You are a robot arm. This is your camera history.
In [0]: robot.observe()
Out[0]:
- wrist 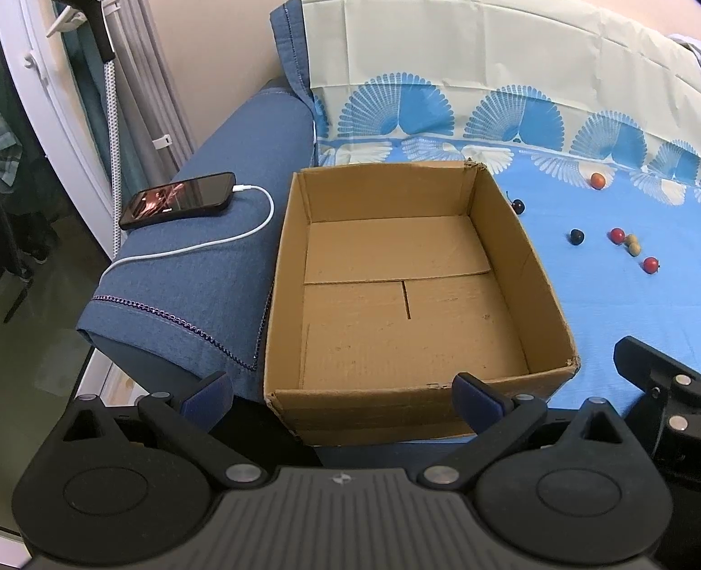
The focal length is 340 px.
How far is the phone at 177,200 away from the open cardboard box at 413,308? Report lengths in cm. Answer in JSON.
{"answer_cm": 33.7}
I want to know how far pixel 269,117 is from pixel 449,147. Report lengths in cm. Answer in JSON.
{"answer_cm": 41.8}
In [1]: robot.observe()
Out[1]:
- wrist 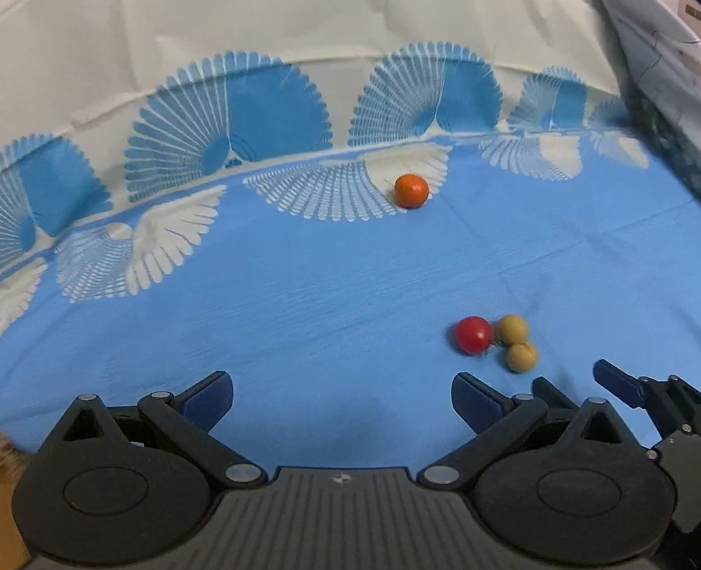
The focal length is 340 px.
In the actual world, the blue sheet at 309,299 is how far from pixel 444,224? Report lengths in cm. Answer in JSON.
{"answer_cm": 16.9}
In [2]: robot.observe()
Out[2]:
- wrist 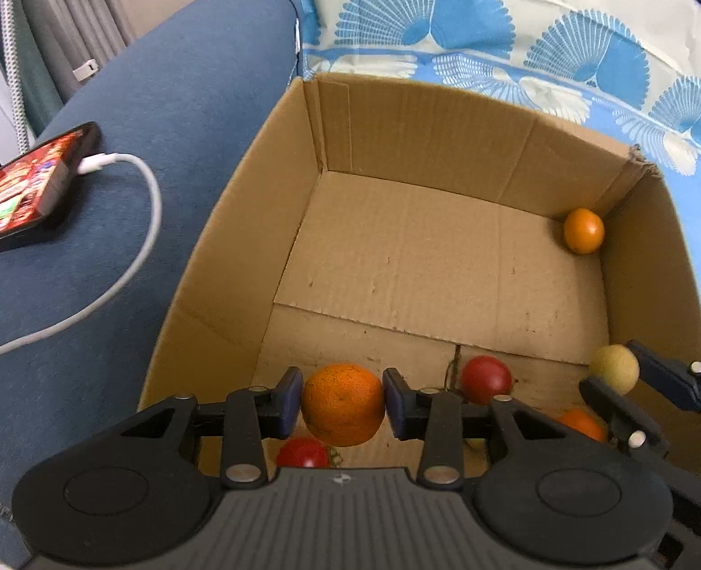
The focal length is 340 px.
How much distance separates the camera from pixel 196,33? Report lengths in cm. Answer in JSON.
{"answer_cm": 24.3}
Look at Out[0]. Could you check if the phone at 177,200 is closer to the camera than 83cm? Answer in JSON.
{"answer": true}
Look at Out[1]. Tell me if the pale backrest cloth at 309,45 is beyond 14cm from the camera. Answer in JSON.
{"answer": true}
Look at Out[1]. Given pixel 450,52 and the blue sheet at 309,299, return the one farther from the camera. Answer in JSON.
{"answer": "pixel 450,52"}
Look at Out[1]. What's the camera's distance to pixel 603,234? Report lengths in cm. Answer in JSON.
{"answer_cm": 34.7}
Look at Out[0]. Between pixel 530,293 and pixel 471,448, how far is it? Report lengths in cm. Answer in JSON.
{"answer_cm": 33.3}
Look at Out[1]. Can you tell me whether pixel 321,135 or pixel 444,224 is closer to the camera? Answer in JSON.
{"answer": "pixel 444,224"}
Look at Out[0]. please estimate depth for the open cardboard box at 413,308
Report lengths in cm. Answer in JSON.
{"answer_cm": 43.2}
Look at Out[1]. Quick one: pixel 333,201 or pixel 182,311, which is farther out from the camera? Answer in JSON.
{"answer": "pixel 333,201"}
